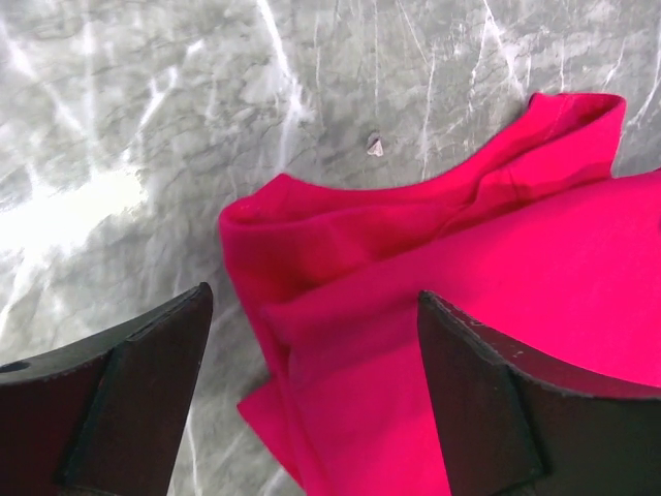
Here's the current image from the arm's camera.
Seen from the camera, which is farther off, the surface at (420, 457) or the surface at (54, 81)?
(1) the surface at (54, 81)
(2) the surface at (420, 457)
2
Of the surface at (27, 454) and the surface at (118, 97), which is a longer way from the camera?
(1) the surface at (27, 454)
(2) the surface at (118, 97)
2
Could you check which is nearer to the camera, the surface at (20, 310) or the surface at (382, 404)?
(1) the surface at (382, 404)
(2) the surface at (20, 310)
2
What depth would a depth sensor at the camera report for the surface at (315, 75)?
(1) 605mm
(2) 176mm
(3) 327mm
2
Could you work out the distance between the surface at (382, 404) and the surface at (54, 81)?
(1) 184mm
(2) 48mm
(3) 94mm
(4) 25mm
1
